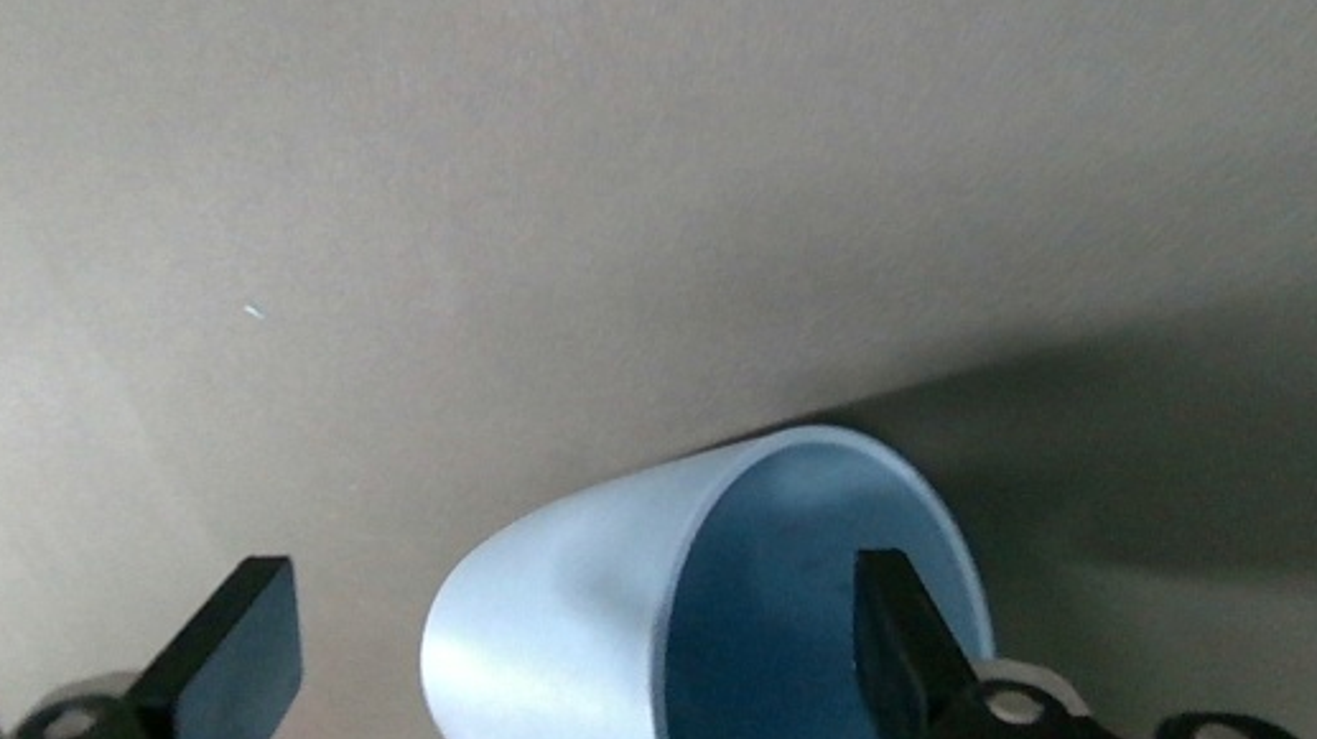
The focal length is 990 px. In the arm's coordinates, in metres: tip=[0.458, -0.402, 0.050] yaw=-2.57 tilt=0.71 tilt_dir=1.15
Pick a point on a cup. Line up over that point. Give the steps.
Cup: at (559, 676)
Where the gripper would land: (580, 618)
Error right in the picture ≈ 0.002 m
Error up in the picture ≈ -0.005 m
Picture right, in the arm's axes = (cos(yaw), sin(yaw)) = (cos(-2.57), sin(-2.57)) = (-0.841, -0.541)
Picture up, in the arm's axes = (-sin(yaw), cos(yaw)) = (0.541, -0.841)
Move = error right * picture right + error up * picture up = 0.002 * (-0.841, -0.541) + (-0.005) * (0.541, -0.841) = (-0.004, 0.003) m
Goal = tip + move = (0.458, -0.402) + (-0.004, 0.003) = (0.454, -0.399) m
Length of the move = sqrt((-0.004)^2 + 0.003^2) = 0.005 m
Lined up to begin with (within 0.02 m)? 0.005 < 0.02, so yes
